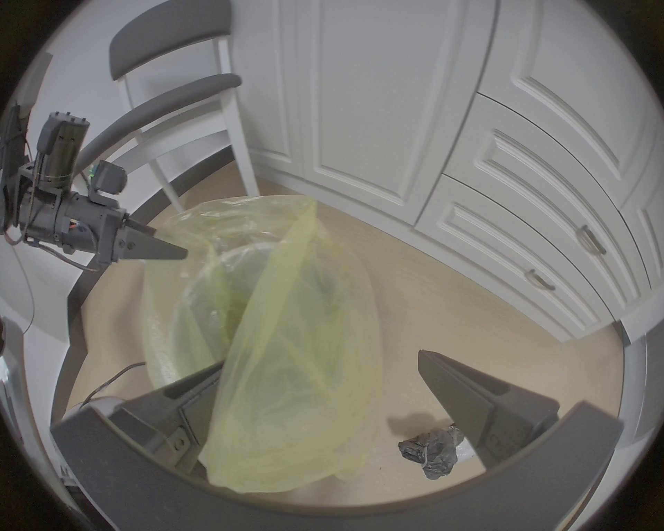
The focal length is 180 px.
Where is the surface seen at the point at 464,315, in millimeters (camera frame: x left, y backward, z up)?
(-380, -431, -139)

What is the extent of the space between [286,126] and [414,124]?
0.38m

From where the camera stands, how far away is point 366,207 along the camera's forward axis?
21.45 inches

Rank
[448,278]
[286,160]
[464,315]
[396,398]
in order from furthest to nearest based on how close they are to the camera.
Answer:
[286,160], [448,278], [464,315], [396,398]

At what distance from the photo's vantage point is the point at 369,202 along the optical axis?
51.6 cm

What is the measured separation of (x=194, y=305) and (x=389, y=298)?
1.394ft

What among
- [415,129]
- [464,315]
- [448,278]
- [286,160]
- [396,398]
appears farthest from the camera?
[286,160]

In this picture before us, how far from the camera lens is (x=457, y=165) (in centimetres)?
29.4

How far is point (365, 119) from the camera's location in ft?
1.09

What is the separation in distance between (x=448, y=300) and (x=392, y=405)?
0.32 meters

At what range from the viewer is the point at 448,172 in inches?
12.47

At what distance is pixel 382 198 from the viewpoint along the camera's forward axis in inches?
18.79

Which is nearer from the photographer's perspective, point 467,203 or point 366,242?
point 467,203

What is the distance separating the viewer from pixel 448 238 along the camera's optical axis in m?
0.43

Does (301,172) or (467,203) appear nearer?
(467,203)

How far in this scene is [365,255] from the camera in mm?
528

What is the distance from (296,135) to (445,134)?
16.01 inches

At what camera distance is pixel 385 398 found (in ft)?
1.08

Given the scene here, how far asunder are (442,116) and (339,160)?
289mm

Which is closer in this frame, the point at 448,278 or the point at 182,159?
the point at 448,278

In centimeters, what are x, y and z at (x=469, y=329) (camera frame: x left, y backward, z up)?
(-38.4, -40.8, -17.6)

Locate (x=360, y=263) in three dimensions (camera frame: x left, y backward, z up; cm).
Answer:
(-8.4, -50.9, 0.9)

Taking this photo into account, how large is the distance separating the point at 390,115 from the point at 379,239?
13.93 inches
